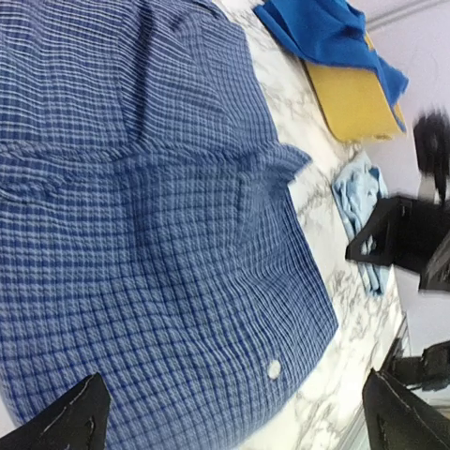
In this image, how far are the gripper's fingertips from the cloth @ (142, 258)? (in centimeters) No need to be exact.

About 12 centimetres.

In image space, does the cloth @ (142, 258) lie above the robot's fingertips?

Yes.

